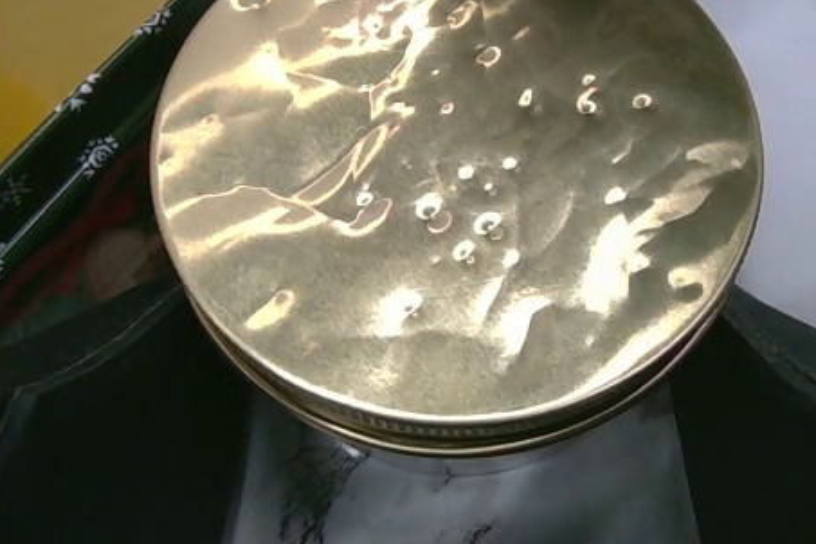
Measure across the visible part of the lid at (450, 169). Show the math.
Actual span ≈ 7.8 cm
Edge pixels: (152, 169), (761, 169)
Apparent span = 761 - 152 = 609 px
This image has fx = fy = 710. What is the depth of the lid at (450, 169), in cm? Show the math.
Distance from the camera = focal length * actual span / apparent span = 710 * 7.8 / 609 = 9.1 cm
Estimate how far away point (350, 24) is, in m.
0.101
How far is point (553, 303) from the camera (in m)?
0.083
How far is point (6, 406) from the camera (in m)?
0.066
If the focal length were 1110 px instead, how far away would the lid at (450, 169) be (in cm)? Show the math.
Distance from the camera = focal length * actual span / apparent span = 1110 * 7.8 / 609 = 14.2 cm
